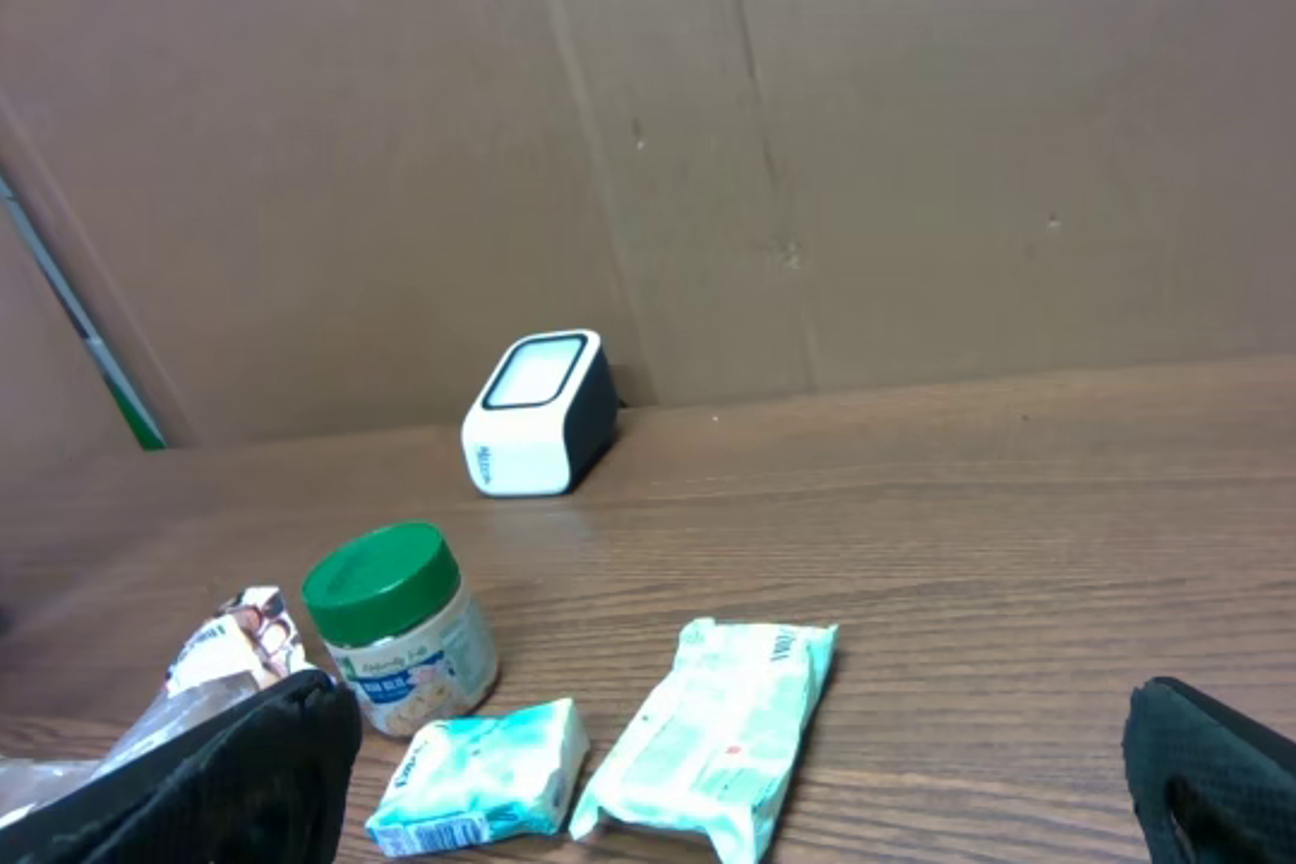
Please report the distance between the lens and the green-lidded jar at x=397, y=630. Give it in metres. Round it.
I'd say 0.35 metres.

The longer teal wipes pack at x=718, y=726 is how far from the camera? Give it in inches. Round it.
That's 12 inches.

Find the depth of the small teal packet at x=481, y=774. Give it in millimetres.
Depth: 304 millimetres.

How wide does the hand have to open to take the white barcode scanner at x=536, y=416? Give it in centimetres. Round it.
12 centimetres wide.

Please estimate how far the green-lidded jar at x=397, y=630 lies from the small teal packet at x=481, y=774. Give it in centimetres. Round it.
Looks like 8 centimetres.

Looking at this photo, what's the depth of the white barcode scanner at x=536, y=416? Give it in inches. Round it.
Depth: 22 inches.

